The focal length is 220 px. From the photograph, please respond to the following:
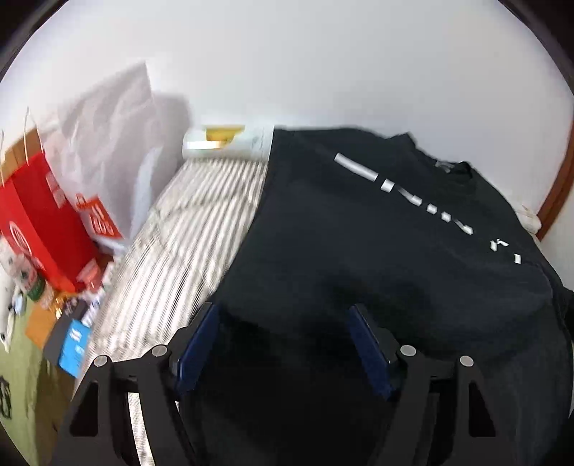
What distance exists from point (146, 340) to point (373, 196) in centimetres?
26.3

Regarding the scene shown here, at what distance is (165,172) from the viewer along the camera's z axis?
0.29 m

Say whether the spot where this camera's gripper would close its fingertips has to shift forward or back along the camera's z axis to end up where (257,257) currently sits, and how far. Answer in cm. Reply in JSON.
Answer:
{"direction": "forward", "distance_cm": 2.9}

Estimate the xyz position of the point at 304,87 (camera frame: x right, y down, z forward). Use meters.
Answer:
(0.029, -0.238, 0.262)

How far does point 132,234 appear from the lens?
0.977ft

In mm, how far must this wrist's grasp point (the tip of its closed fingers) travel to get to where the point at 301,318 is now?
15

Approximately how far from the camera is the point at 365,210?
212 mm

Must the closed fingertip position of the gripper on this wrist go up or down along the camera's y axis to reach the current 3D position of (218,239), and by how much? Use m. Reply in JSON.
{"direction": "up", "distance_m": 0.042}

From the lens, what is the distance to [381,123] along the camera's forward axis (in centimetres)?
29.2

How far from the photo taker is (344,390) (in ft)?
0.35

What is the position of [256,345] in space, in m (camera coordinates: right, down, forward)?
(-0.017, 0.060, 0.124)

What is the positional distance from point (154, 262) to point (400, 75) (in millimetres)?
413

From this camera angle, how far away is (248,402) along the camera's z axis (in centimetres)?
9.9

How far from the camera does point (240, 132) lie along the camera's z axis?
274 mm

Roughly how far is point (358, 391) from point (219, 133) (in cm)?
32.9

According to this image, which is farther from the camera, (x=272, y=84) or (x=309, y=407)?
(x=272, y=84)

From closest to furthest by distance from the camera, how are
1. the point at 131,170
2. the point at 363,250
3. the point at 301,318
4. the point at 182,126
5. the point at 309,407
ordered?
the point at 309,407 < the point at 301,318 < the point at 363,250 < the point at 131,170 < the point at 182,126

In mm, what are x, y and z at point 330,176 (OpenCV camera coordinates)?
(52, -82, 239)

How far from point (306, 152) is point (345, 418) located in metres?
0.26

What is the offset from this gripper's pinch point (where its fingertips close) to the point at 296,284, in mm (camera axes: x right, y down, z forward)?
(9, -9, 18)

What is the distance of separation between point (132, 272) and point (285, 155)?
0.21 meters

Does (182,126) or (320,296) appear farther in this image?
(182,126)

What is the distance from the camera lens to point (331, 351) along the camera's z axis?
0.409 ft

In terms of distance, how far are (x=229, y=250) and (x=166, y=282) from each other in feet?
0.20

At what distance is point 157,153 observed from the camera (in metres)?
0.27

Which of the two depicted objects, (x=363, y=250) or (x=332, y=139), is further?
(x=332, y=139)

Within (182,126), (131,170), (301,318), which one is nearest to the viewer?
(301,318)
